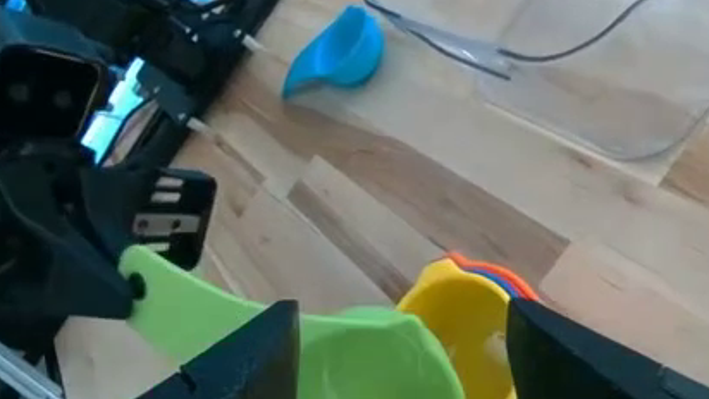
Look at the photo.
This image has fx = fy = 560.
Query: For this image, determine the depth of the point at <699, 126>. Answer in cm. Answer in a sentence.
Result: The camera is 27.1 cm from the point at <699, 126>.
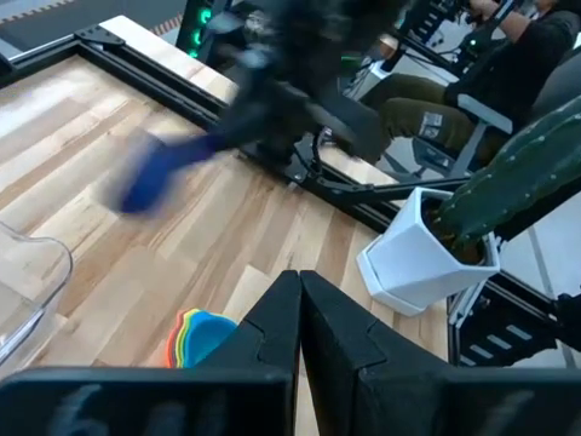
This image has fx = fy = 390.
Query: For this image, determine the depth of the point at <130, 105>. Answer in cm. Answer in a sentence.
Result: The camera is 60.4 cm from the point at <130, 105>.
